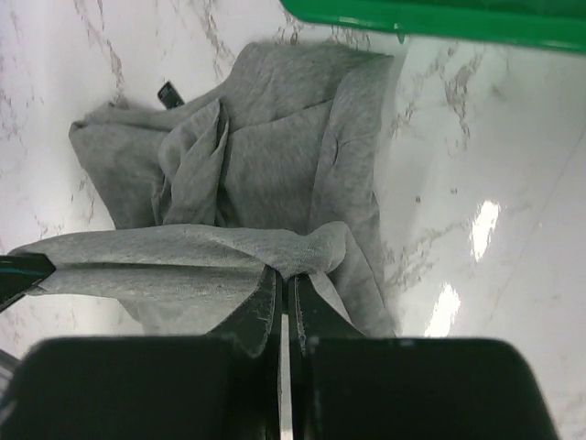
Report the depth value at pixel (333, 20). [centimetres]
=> That's 17.2 cm.
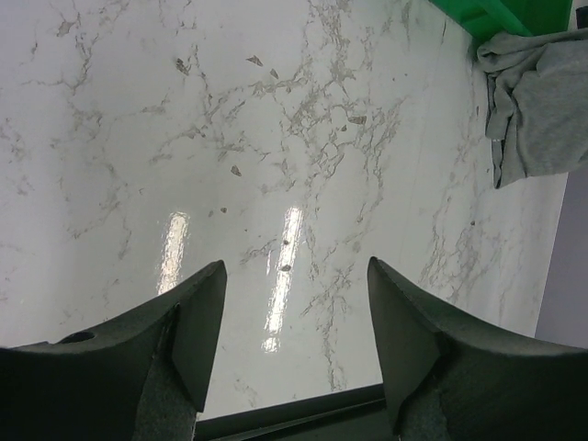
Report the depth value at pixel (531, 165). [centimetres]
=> That's 56.2 cm.
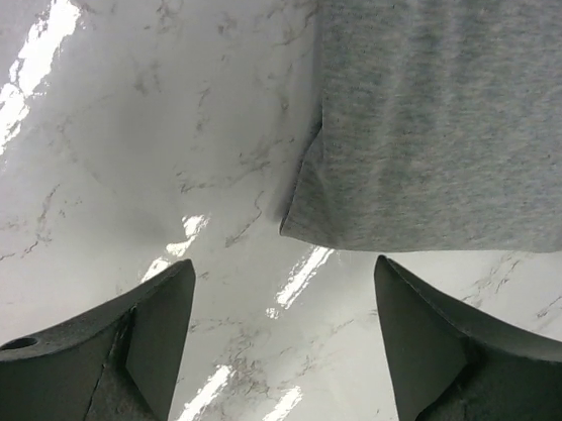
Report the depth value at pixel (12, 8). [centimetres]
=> That's 11.5 cm.
